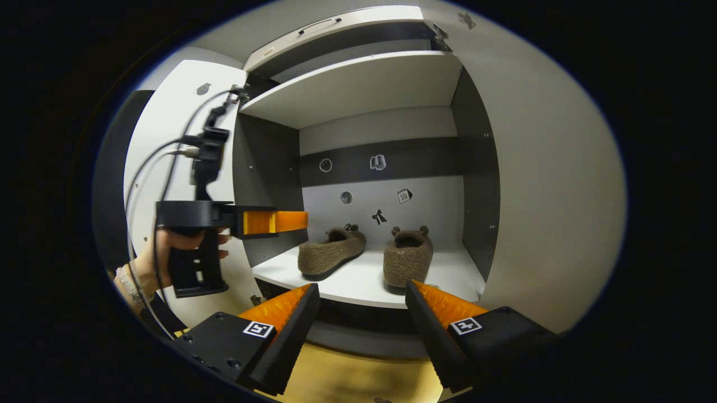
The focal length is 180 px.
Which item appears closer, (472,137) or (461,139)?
(472,137)

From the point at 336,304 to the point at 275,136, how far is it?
59.8 cm

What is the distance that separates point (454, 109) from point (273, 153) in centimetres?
50.9

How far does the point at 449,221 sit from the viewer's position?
441 mm

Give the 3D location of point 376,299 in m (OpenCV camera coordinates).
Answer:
(0.026, 0.168, 0.247)

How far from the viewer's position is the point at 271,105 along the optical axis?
330 mm

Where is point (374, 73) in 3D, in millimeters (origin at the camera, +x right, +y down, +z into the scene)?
(29, -293, 252)

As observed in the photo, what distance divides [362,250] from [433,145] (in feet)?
1.207

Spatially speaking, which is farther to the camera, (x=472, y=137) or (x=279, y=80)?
(x=279, y=80)

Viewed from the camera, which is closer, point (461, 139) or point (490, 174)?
point (490, 174)

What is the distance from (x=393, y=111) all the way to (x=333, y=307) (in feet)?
2.206

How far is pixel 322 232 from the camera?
1.896ft

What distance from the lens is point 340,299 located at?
0.261 metres

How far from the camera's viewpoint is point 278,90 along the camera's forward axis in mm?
273

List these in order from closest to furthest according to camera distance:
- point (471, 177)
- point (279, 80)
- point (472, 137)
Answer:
point (472, 137)
point (471, 177)
point (279, 80)

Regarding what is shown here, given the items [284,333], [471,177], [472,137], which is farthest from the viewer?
[471,177]

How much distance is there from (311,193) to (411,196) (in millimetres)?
312

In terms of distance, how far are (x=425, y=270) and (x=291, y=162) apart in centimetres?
50.1

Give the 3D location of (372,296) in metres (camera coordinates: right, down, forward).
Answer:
(0.022, 0.167, 0.254)

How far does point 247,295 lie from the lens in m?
0.305

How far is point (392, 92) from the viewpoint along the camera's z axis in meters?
0.334

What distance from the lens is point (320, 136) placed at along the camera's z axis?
1.715 feet

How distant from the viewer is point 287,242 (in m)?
0.494
